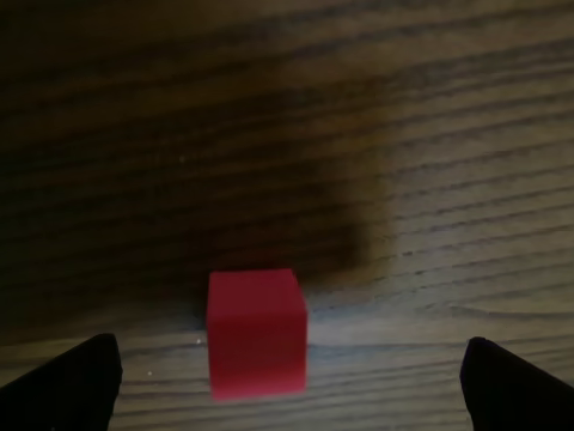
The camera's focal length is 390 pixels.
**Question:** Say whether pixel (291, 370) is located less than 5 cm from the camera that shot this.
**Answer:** Nope.

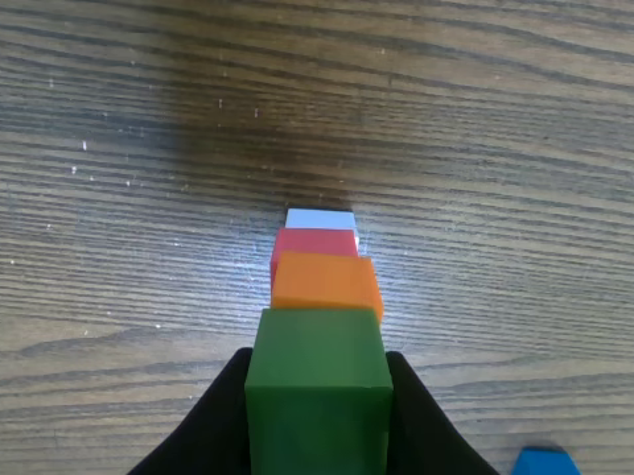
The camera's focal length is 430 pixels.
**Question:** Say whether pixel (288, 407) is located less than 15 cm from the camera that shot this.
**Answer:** Yep.

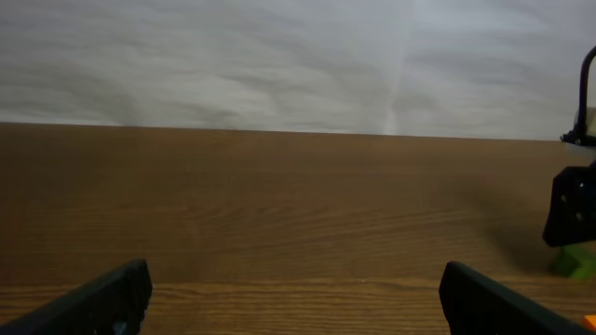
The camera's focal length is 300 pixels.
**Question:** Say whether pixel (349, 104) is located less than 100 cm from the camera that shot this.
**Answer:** Yep.

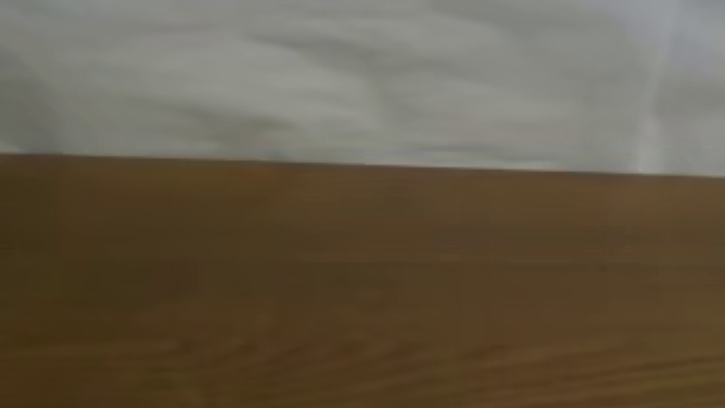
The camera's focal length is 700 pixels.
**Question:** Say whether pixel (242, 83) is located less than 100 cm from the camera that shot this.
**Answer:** Yep.

